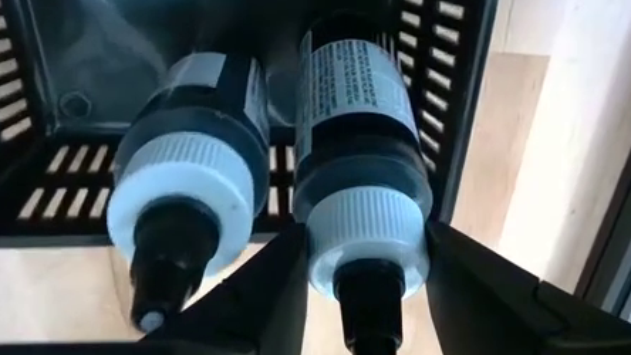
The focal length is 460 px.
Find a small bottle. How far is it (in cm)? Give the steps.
Pixel: (189, 193)
Edge pixels: (116, 181), (263, 205)
Span in the image = √((263 - 116)² + (205 - 181)²) = 149 px
Actual span ≈ 3.0 cm
Depth = focal length · actual span / span in the image = 460 · 3.0 / 149 = 9.3 cm
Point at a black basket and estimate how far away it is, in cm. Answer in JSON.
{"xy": [3, 172], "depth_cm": 14.7}
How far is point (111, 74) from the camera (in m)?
0.166
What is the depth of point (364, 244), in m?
0.093
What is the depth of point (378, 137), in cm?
10.9
